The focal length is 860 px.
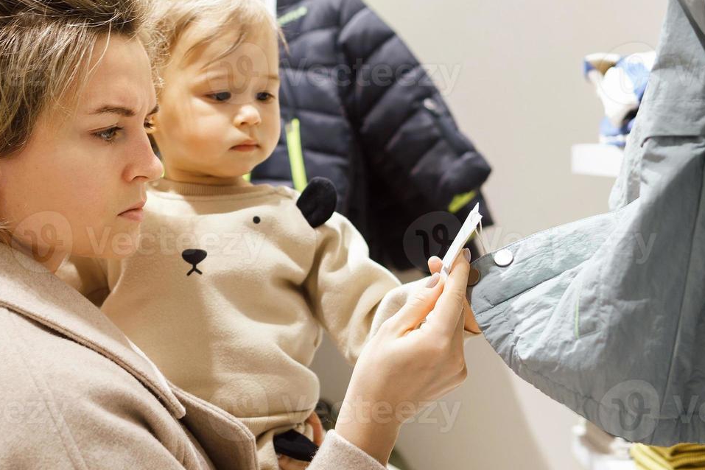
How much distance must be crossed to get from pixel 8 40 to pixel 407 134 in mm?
1055

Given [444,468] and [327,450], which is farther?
[444,468]

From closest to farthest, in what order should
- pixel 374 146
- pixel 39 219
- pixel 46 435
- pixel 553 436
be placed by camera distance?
pixel 46 435 < pixel 39 219 < pixel 374 146 < pixel 553 436

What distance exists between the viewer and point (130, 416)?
0.73 m

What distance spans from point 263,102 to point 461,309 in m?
0.45

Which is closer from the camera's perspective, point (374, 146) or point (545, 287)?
point (545, 287)

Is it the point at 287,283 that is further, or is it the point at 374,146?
the point at 374,146

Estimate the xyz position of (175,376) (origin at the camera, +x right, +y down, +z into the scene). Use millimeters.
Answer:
(-220, 176, 1047)

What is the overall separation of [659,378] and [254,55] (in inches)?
25.3

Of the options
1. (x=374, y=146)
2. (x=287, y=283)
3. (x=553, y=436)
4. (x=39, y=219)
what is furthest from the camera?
(x=553, y=436)

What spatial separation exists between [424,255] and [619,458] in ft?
1.69

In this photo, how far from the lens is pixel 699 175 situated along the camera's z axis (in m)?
0.72

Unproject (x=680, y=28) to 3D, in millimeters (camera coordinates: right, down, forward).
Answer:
(265, -167, 725)

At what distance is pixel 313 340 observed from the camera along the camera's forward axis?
1.13 meters

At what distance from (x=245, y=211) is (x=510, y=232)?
109 centimetres

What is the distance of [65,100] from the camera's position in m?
0.79

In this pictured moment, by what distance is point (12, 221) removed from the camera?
818 millimetres

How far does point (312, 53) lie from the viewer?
176cm

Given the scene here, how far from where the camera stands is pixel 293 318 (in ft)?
3.63

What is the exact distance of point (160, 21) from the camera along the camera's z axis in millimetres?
1089

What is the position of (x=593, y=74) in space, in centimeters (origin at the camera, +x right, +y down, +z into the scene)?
(40, -26, 146)

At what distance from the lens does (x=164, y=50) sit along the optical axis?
3.54 feet

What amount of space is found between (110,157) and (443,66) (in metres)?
1.35
